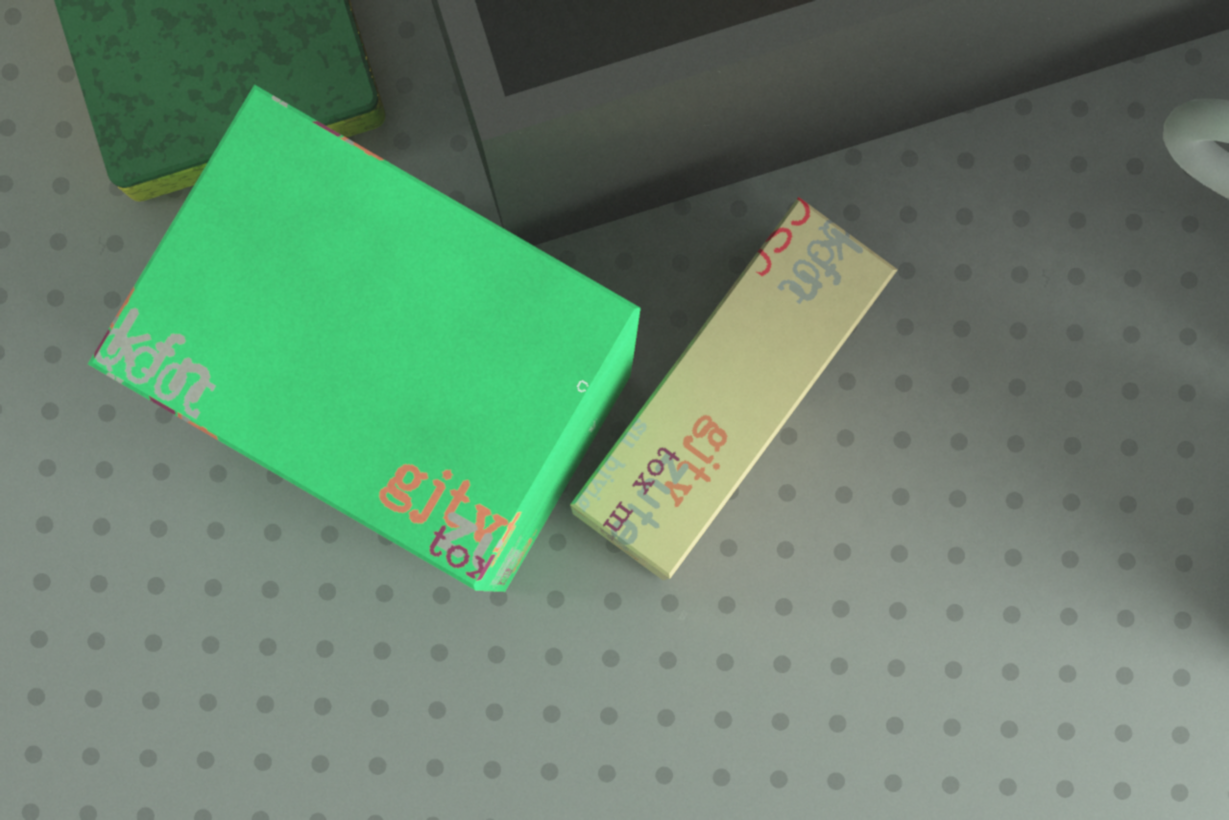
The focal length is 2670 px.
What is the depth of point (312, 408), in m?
0.521
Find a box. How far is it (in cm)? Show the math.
Location: (373, 343)
Opposite edges: (292, 483), (456, 202)
Size in pixels = √((456 − 292)² + (483 − 202)²) = 325 px
Real size ≈ 6.4 cm
Distance from the camera = focal length × real size ÷ size in pixels = 2670 × 6.4 ÷ 325 = 52.6 cm
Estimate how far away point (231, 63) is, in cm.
66.3
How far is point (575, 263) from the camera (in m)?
0.690
